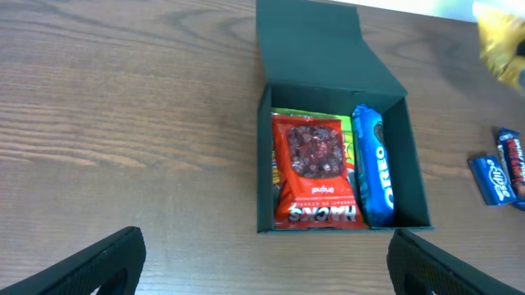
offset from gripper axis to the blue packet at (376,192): 149 millimeters right; 137 millimeters down.
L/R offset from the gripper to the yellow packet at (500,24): 309 millimeters right.
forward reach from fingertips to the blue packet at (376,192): 221 millimeters.
